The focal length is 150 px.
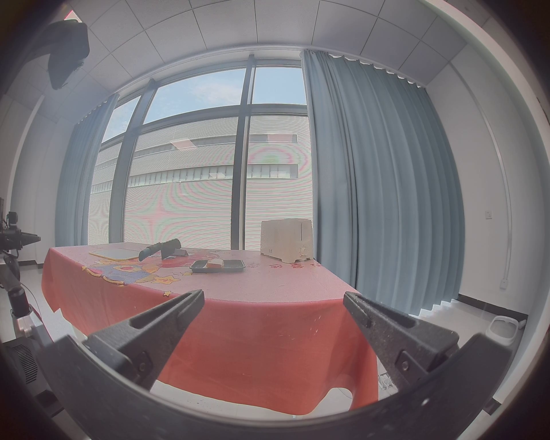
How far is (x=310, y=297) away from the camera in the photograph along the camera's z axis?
0.811ft

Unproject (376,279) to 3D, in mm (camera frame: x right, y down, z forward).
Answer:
(758, 445, 947)

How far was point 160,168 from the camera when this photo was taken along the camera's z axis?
4.077 feet

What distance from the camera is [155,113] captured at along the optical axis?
129.8 centimetres

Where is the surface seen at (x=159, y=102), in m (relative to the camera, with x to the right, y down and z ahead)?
(-1.512, -1.545, 1.307)

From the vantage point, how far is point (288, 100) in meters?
1.213

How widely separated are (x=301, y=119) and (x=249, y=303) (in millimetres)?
1455

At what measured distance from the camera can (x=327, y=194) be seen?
36.87 inches

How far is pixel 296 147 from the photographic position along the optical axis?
1178 millimetres

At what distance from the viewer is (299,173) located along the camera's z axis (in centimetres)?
116.7

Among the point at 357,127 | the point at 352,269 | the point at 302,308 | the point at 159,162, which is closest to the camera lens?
the point at 302,308

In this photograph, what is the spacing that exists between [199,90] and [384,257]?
247.9cm

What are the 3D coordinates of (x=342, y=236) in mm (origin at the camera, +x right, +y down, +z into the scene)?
(429, 100, 899)

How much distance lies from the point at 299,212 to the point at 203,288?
965 mm

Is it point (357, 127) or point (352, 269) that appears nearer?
point (352, 269)

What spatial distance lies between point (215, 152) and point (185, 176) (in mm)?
359

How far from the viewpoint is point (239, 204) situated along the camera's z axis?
1.107m

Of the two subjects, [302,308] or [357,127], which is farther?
[357,127]

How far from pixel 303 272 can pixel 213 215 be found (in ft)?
3.291

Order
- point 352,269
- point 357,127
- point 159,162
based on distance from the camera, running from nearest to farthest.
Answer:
1. point 352,269
2. point 357,127
3. point 159,162

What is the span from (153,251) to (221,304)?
0.350m

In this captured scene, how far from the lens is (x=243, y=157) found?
1.144 metres

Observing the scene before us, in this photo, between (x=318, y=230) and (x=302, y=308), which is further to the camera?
(x=318, y=230)
